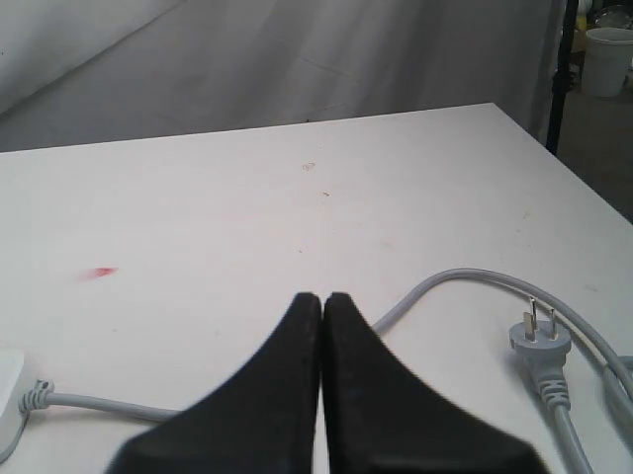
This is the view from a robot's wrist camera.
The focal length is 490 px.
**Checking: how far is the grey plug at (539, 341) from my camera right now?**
Roughly 11.7 in.

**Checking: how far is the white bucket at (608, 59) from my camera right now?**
Roughly 79.4 in.

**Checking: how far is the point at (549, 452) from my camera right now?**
Roughly 10.7 in.

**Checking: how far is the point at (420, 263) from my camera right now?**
Roughly 16.2 in.

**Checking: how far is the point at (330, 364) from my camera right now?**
Roughly 3.7 in.

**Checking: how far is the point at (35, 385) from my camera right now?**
Roughly 12.3 in.

